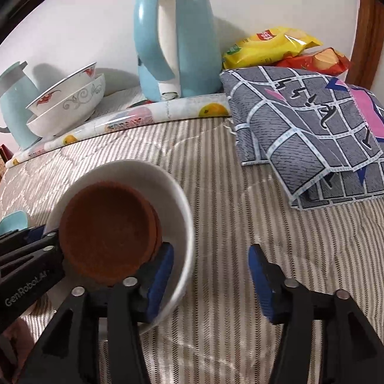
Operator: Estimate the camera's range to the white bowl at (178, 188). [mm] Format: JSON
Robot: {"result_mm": 107}
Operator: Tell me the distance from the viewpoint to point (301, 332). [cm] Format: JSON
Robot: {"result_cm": 4}
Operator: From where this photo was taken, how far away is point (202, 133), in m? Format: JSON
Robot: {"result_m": 0.23}
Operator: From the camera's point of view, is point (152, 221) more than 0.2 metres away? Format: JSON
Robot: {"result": false}
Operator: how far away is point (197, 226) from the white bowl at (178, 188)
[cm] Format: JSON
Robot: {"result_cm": 6}
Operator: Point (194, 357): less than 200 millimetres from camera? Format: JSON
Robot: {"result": true}
